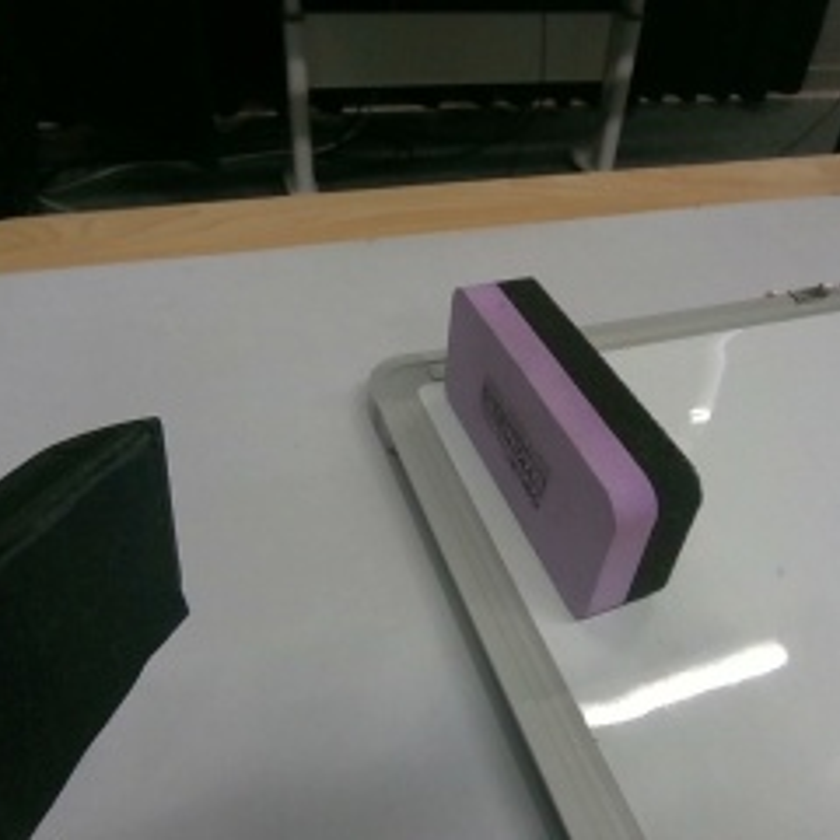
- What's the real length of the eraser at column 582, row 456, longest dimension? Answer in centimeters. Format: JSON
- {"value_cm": 11.1}
